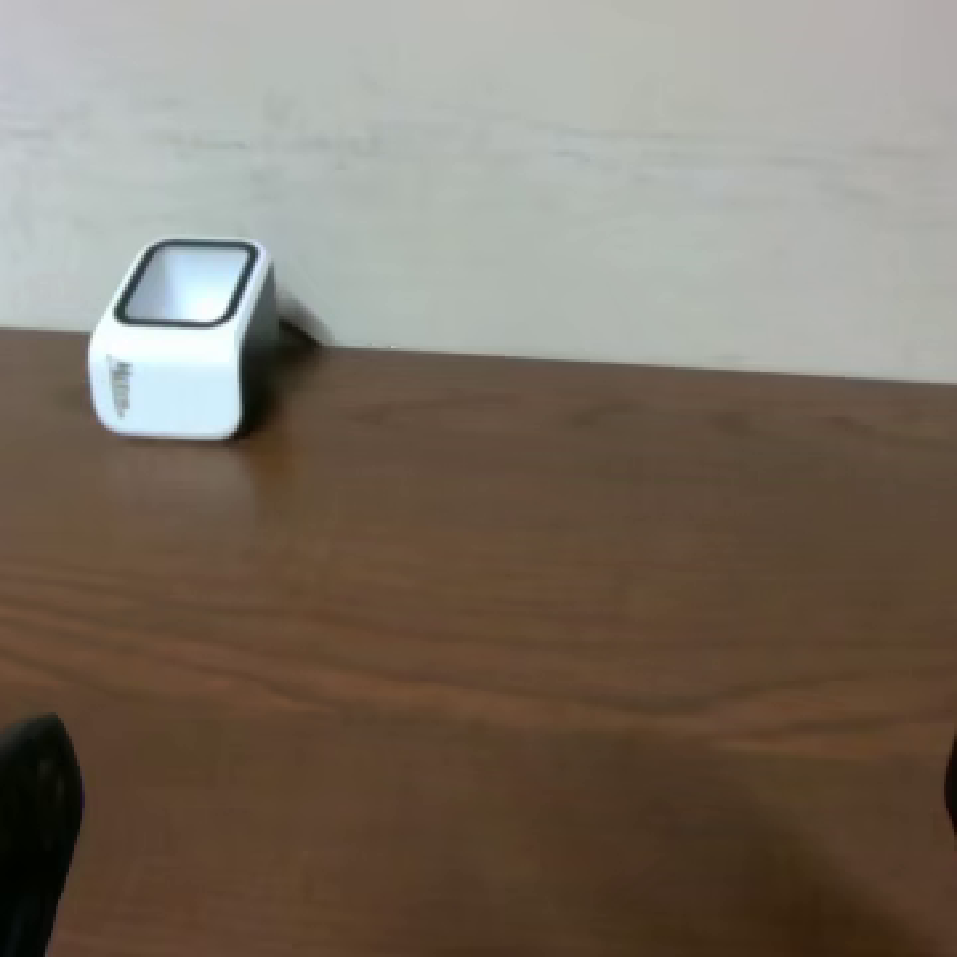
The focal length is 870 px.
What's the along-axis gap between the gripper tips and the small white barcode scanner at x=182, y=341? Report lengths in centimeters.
38.9 centimeters

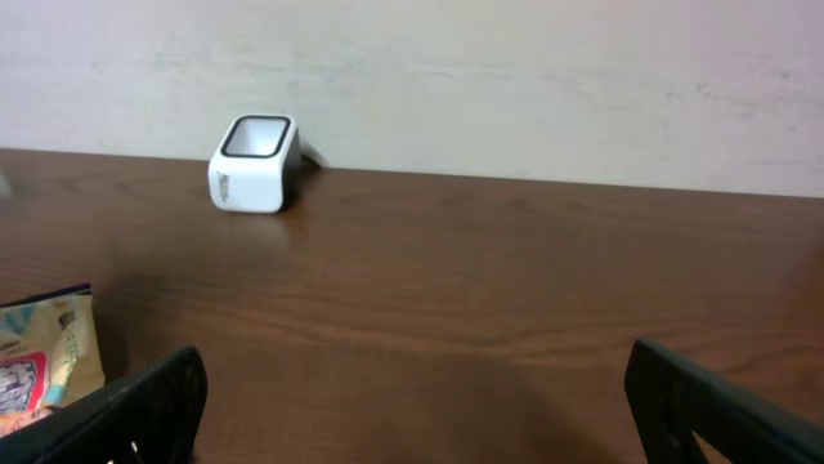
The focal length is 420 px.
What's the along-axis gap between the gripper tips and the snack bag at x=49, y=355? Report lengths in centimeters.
13.6 centimeters

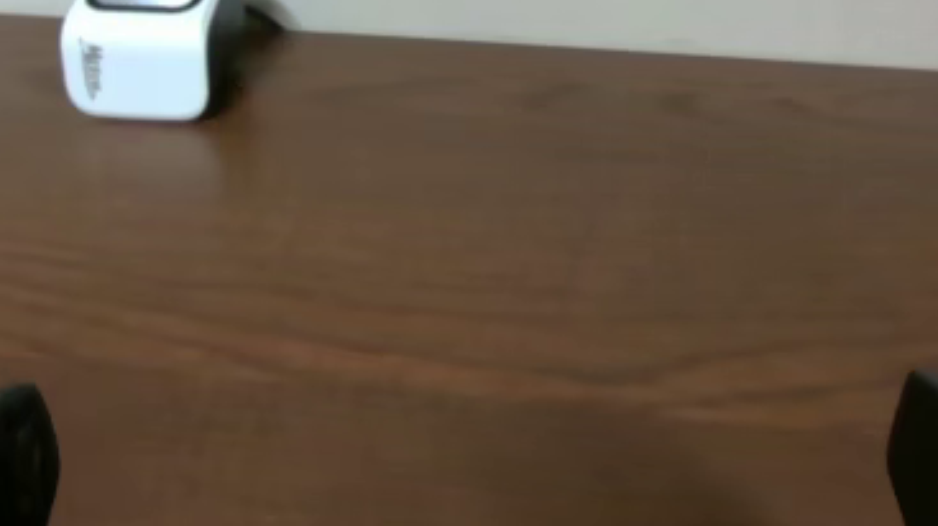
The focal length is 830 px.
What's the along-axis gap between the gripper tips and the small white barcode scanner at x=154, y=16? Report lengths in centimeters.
39.3 centimeters

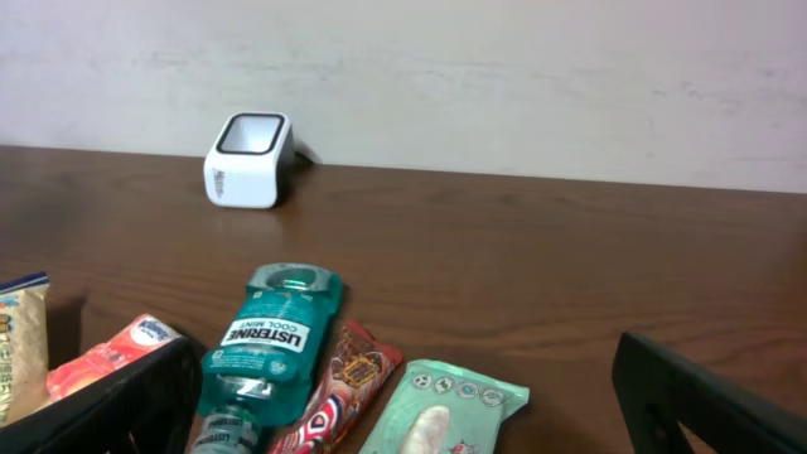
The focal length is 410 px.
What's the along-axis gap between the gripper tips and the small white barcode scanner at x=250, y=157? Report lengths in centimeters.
39.4 centimeters

